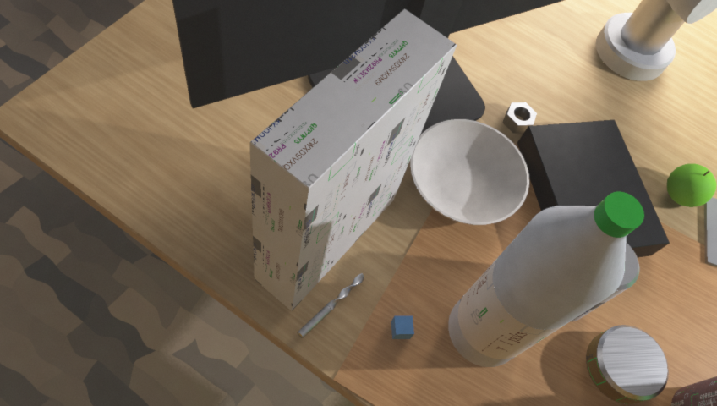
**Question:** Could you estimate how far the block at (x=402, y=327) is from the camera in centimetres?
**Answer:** 66.9 cm.

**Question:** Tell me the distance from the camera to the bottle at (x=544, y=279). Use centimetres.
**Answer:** 48.1 cm.

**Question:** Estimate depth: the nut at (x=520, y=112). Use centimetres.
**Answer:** 85.8 cm.

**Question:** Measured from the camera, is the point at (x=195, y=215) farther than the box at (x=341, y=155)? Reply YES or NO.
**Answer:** YES.

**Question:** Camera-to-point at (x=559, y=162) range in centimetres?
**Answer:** 78.1 cm.

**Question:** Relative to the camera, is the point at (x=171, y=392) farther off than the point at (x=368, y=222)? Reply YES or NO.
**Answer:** YES.

